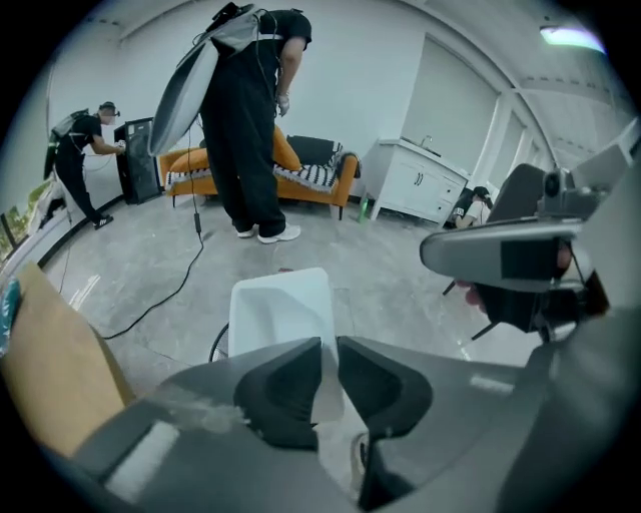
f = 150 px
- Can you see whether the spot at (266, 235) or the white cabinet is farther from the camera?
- the white cabinet
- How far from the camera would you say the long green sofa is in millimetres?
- I can't spot any long green sofa.
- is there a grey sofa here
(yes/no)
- no
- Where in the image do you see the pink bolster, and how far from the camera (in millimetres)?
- I can't answer that: there isn't a pink bolster in the photo.
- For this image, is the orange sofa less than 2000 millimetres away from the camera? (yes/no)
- yes
